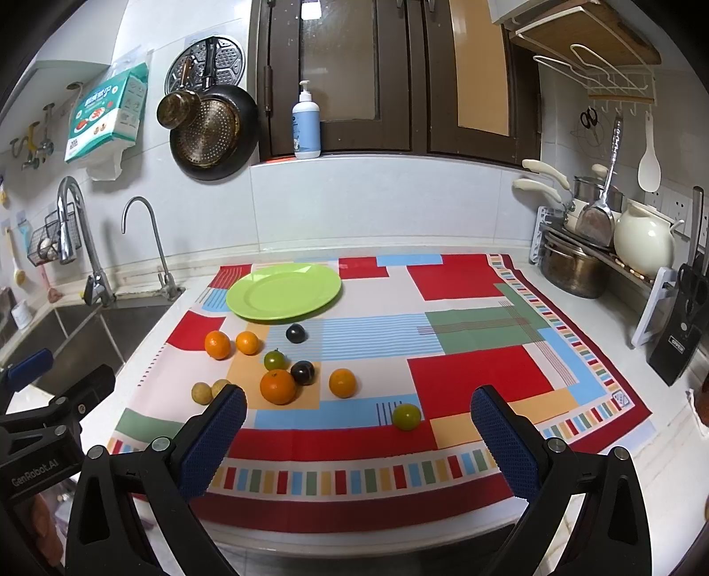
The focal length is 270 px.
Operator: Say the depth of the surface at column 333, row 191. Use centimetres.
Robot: Approximately 54.9 cm.
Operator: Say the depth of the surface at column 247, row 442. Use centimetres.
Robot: Approximately 23.7 cm.
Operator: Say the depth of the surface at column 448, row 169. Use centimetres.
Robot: Approximately 53.4 cm.
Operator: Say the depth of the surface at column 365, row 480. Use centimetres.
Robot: Approximately 20.6 cm.
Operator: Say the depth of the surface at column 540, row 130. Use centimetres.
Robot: Approximately 52.0 cm.
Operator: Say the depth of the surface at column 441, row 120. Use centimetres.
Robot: Approximately 52.6 cm.
